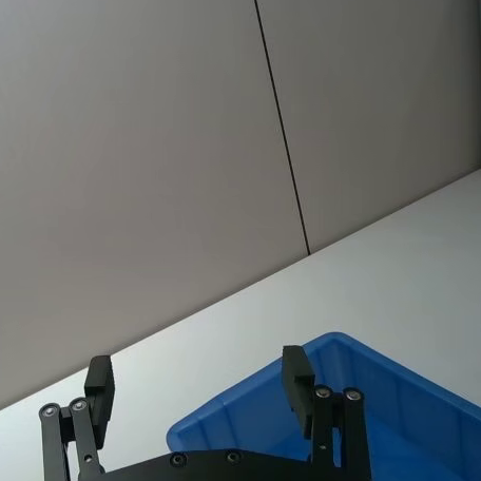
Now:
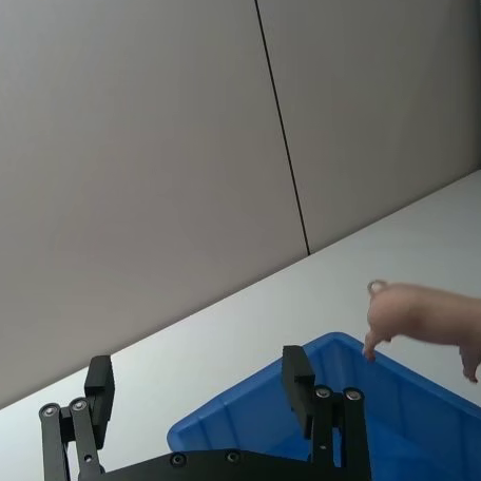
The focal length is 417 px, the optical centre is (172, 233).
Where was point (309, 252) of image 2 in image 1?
[309, 252]
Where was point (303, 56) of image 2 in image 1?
[302, 56]
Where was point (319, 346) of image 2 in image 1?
[318, 346]
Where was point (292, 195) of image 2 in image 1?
[292, 195]
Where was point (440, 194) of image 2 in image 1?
[440, 194]
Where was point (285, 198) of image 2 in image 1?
[285, 198]
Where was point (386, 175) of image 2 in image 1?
[386, 175]
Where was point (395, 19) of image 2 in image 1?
[394, 19]
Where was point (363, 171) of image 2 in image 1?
[363, 171]
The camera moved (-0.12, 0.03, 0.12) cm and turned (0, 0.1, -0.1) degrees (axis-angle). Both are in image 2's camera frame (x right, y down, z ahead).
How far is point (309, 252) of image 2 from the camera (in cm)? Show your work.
Match in image 1: (309, 252)
Lens distortion: small
Corrected for the turn = (309, 252) rotated by (0, -0.1, 0.1) degrees = (308, 252)
Shift in x = 308 - 309 = -1 px, too small to triangulate
Depth ~ 71.9 cm
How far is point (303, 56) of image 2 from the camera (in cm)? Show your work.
Match in image 1: (302, 56)
Lens distortion: small
Corrected for the turn = (302, 56) rotated by (0, -0.1, 0.1) degrees = (302, 56)
Shift in x = 302 - 303 = -1 px, too small to triangulate
Depth ~ 62.1 cm
